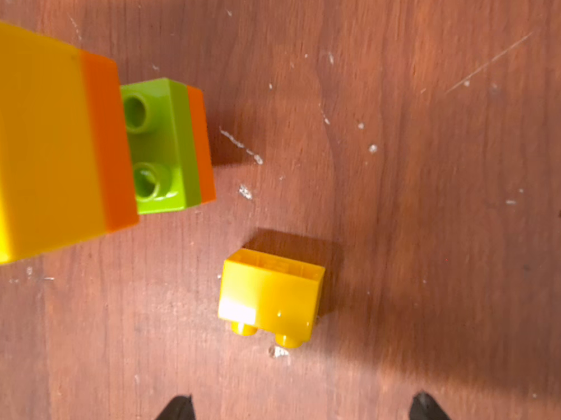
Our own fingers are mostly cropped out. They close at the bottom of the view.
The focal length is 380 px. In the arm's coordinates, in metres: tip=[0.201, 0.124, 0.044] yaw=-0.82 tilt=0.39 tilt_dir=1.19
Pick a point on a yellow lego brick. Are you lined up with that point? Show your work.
Yellow lego brick: pixel (272, 288)
Spot straight below the gripper: (324, 348)
Offset right in the picture ≈ -0.015 m
Offset up in the picture ≈ 0.024 m
Picture right, in the arm's axes = (cos(yaw), sin(yaw)) = (cos(-0.82), sin(-0.82)) = (0.682, -0.731)
Picture up, in the arm's axes = (-sin(yaw), cos(yaw)) = (0.731, 0.682)
Move = offset right × picture right + offset up × picture up = -0.015 × (0.682, -0.731) + 0.024 × (0.731, 0.682) = (0.007, 0.027) m
Goal = tip + move = (0.201, 0.124) + (0.007, 0.027) = (0.208, 0.151) m
Length of the move = √(0.007² + 0.027²) = 0.028 m
Lined up (within 0.02 m)? 0.028 ≥ 0.02, so no
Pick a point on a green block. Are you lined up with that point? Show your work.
Green block: pixel (156, 99)
Spot straight below the gripper: (324, 348)
Offset right in the picture ≈ -0.039 m
Offset up in the picture ≈ 0.074 m
Picture right, in the arm's axes = (cos(yaw), sin(yaw)) = (cos(-0.82), sin(-0.82)) = (0.682, -0.731)
Picture up, in the arm's axes = (-sin(yaw), cos(yaw)) = (0.731, 0.682)
Move = offset right × picture right + offset up × picture up = -0.039 × (0.682, -0.731) + 0.074 × (0.731, 0.682) = (0.027, 0.079) m
Goal = tip + move = (0.201, 0.124) + (0.027, 0.079) = (0.228, 0.203) m
Length of the move = √(0.027² + 0.079²) = 0.083 m
Lined up (within 0.02 m)? 0.083 ≥ 0.02, so no
